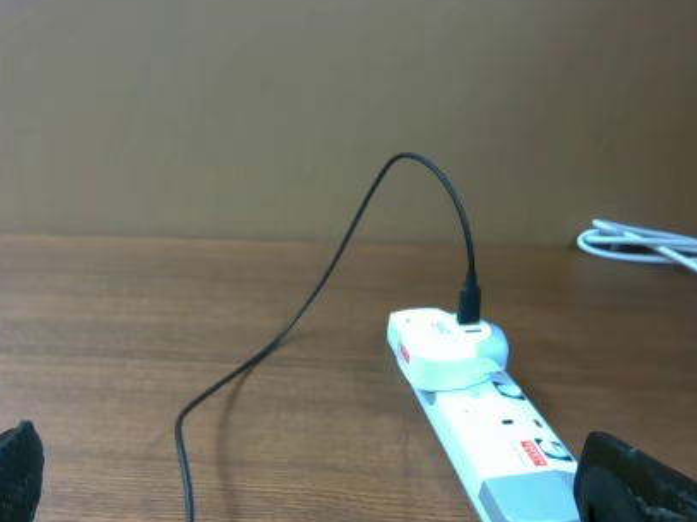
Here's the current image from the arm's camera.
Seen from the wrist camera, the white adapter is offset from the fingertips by 88 millimeters to the right.
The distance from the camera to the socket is 325 millimeters.
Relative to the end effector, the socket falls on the right.
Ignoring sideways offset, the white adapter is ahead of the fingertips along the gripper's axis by 231 millimeters.
